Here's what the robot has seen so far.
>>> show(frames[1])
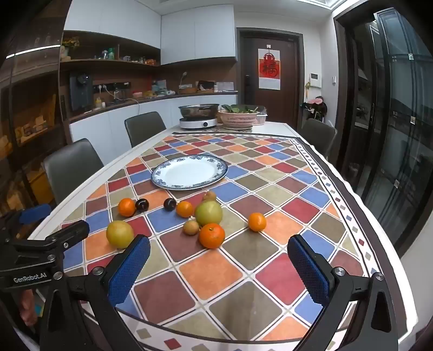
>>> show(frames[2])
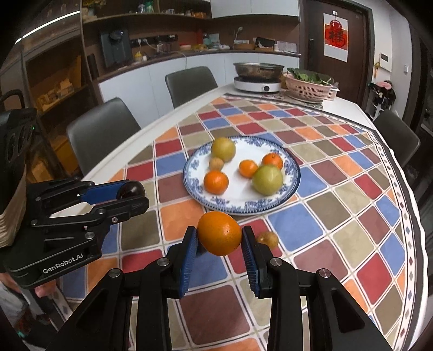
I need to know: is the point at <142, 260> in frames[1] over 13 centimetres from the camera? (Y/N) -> N
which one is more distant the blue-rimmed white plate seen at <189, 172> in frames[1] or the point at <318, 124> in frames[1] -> point at <318, 124> in frames[1]
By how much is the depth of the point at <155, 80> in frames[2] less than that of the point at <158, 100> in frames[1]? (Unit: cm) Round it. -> 75
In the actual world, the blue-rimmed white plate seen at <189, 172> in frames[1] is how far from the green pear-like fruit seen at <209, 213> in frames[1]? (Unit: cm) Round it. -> 23
